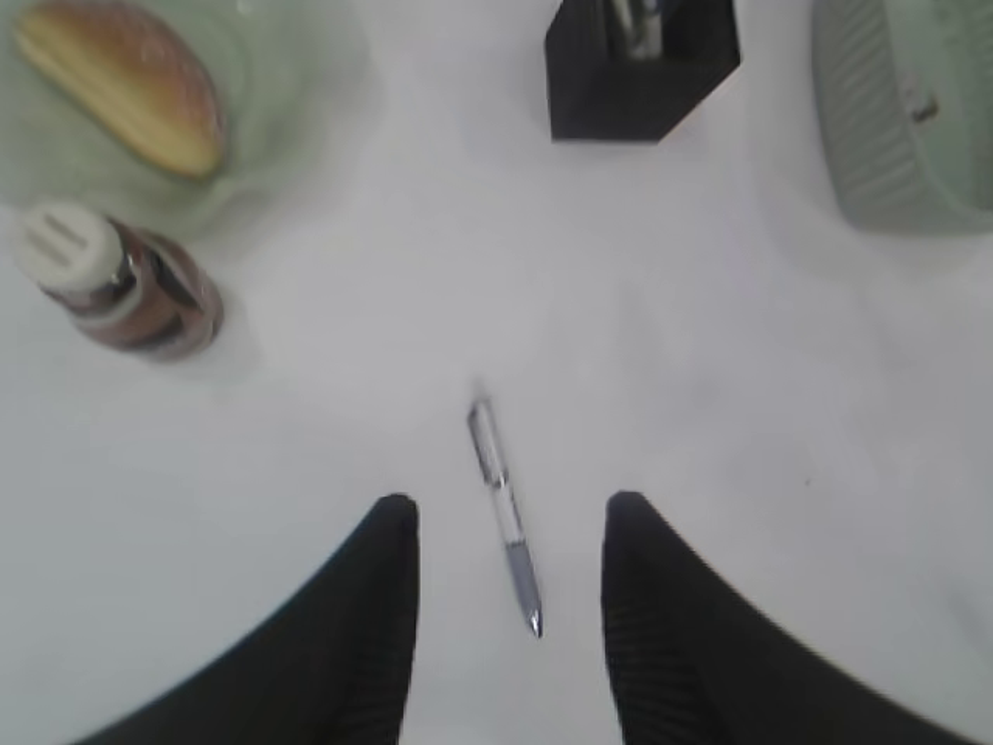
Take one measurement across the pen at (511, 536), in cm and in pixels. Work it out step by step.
Real span ≈ 13.8 cm
Endpoints: (474, 396), (538, 637)
Span in the image = √((538 − 474)² + (637 − 396)²) = 249 px
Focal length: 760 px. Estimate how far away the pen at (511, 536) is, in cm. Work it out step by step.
Distance from the camera = focal length × real span / span in the image = 760 × 13.8 / 249 = 42.1 cm
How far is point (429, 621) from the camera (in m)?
0.42
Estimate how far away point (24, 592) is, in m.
0.39
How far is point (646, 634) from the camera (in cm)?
9.4
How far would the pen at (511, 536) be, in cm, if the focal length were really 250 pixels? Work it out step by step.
Distance from the camera = focal length × real span / span in the image = 250 × 13.8 / 249 = 13.9 cm
